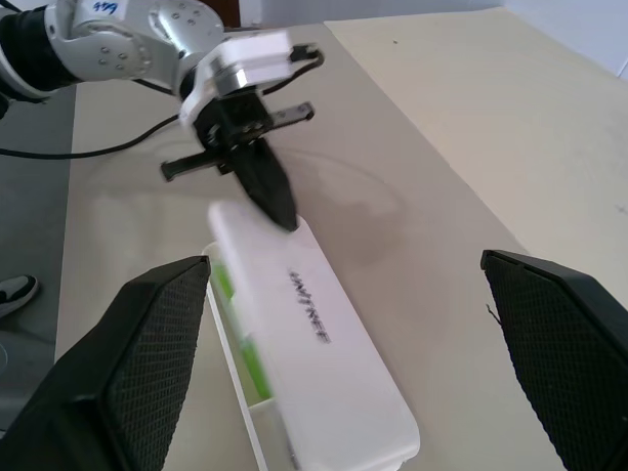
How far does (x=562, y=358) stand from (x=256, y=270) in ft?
0.683

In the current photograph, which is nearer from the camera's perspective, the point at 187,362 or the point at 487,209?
the point at 187,362

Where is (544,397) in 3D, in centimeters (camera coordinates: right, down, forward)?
(4.4, 3.1, 7.7)

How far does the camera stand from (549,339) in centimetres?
7.5

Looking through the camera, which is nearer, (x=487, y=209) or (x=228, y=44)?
(x=228, y=44)

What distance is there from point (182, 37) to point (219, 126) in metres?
0.075

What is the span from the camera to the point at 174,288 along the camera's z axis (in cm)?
8.0

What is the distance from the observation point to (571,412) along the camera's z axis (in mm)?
69

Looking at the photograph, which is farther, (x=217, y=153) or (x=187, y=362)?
(x=217, y=153)

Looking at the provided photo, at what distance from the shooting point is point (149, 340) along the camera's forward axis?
67 mm

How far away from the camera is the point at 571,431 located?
2.71 inches

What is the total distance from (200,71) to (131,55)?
0.065 m

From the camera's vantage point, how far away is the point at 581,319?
0.067 metres

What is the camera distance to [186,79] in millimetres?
283

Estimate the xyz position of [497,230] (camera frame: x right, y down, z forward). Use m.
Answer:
(0.172, -0.005, 0.380)

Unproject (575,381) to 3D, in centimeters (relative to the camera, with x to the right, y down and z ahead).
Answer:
(4.4, 2.5, 6.8)

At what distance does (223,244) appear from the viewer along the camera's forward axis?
0.899 ft

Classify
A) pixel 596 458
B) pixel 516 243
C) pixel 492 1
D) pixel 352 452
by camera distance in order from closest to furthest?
pixel 596 458 < pixel 352 452 < pixel 516 243 < pixel 492 1

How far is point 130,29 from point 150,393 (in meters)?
0.276

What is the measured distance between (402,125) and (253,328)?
334 millimetres

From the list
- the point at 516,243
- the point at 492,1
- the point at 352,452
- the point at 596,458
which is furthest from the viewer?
the point at 492,1

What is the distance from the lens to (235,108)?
25.7cm

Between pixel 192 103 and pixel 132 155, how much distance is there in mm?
184
